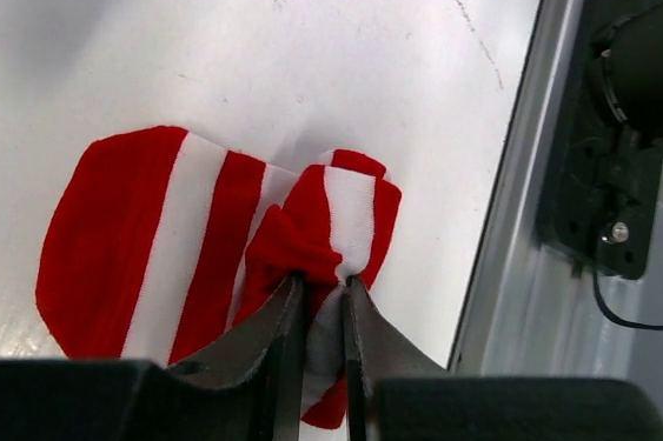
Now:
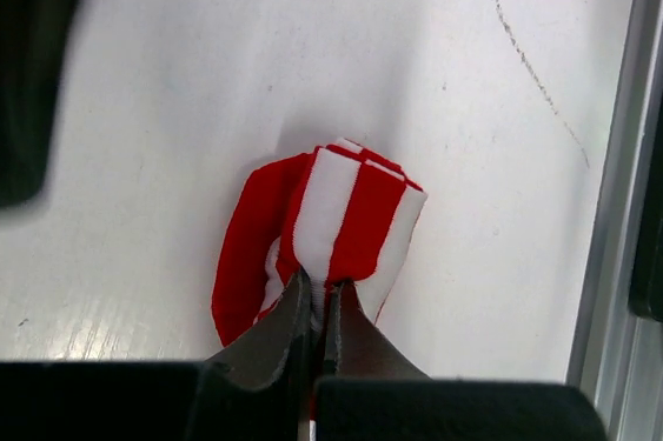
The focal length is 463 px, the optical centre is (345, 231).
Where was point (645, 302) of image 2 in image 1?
[550, 225]
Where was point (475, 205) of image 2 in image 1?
[386, 93]
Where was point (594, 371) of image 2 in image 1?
[498, 283]
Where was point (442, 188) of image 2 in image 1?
[353, 70]
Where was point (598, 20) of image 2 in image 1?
out of view
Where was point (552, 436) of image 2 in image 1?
on the gripper
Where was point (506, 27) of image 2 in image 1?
out of view
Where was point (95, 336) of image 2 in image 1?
out of view
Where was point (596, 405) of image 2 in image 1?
[498, 318]
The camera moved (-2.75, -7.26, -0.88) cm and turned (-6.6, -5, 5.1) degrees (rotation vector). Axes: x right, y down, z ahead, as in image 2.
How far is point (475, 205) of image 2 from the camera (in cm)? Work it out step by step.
Match in image 1: (386, 93)
Lens distortion: small
Corrected for the turn = (386, 93) rotated by (6.6, 5, -5.1) degrees = (414, 26)
Parallax in y = 26 − 205 = -179 px
Pixels from centre = 26 − 231 = -205 px
Depth = (focal length × move down − pixels from centre × move ahead) / parallax = (463 × (-7.26) − (-205) × (-0.88)) / (-179) = (-3361.38 − 180.4) / (-179) = -3541.78 / (-179) = 19.8 cm
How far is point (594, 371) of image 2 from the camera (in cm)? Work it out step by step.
Match in image 1: (498, 283)
Lens distortion: small
Corrected for the turn = (498, 283) rotated by (6.6, 5, -5.1) degrees = (545, 214)
Parallax in y = 214 − 371 = -157 px
Pixels from centre = 214 − 231 = -17 px
Depth = (focal length × move down − pixels from centre × move ahead) / parallax = (463 × (-7.26) − (-17) × (-0.88)) / (-157) = (-3361.38 − 14.96) / (-157) = -3376.34 / (-157) = 21.5 cm
